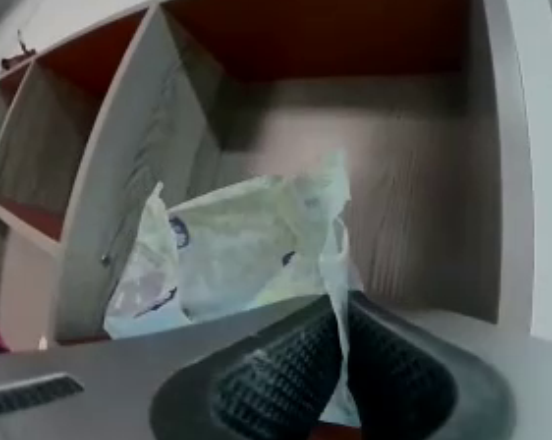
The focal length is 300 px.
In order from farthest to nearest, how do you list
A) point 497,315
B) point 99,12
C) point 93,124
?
point 99,12
point 93,124
point 497,315

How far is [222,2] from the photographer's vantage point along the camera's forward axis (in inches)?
7.76

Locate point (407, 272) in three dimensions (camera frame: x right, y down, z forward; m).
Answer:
(0.100, 0.044, 0.220)

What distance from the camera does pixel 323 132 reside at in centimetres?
26.9

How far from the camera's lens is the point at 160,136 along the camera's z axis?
0.25m

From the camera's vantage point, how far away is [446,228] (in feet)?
0.69

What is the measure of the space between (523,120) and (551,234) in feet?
0.51

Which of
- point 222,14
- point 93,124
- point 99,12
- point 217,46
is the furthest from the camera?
point 99,12

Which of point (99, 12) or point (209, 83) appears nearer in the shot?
point (209, 83)

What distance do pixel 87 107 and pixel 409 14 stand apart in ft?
1.67

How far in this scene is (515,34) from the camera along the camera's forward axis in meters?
0.19

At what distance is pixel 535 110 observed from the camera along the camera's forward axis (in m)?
0.18

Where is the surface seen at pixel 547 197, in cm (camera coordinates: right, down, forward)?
(20.6, -0.5, 17.2)

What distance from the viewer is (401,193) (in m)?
0.23

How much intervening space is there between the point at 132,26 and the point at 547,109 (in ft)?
1.33

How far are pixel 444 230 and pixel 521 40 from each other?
20.9 centimetres

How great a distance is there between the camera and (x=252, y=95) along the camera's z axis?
314 mm

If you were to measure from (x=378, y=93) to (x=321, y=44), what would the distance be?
2.85 inches

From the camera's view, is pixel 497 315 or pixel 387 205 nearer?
pixel 497 315

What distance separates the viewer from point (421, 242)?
217mm

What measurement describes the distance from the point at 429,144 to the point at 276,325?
0.20 metres

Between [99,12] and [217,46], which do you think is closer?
[217,46]

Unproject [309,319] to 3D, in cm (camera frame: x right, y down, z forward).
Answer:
(1.0, 3.3, 9.9)
